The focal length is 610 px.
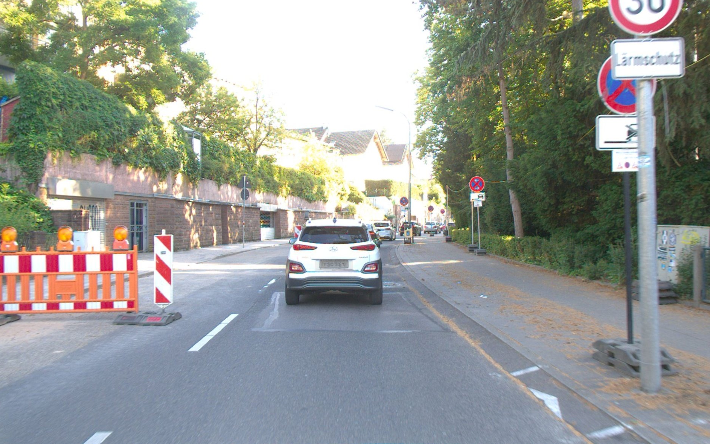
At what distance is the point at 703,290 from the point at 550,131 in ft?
17.6

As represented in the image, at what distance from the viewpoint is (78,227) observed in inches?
722

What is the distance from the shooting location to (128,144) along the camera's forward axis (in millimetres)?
24828

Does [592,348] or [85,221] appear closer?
[592,348]

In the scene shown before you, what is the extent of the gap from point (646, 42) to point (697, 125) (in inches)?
264

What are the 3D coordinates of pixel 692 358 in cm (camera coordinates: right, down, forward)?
(344, 133, 619)

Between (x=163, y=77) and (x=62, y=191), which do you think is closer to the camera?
(x=62, y=191)

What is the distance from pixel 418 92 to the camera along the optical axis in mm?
54986

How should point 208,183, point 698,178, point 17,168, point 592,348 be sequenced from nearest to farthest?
1. point 592,348
2. point 698,178
3. point 17,168
4. point 208,183

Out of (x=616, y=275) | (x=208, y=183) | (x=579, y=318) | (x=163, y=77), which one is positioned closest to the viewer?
(x=579, y=318)

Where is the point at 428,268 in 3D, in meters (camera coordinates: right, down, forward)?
(2.23, 1.35, 18.45)

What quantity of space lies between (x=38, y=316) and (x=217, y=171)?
27.2m

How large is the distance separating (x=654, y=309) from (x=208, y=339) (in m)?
6.63

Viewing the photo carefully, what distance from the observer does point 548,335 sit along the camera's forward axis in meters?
7.67

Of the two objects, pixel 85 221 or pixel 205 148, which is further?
pixel 205 148

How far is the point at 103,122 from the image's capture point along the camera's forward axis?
23.0 meters

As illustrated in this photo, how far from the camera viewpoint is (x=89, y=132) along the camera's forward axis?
72.5ft

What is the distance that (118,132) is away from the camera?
2385 centimetres

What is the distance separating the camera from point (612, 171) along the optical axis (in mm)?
14867

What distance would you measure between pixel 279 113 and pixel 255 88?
2902 millimetres

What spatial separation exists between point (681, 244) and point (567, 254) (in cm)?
489

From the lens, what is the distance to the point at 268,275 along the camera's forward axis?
1724 centimetres

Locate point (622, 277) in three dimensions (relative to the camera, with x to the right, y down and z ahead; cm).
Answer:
(534, 105, 1213)
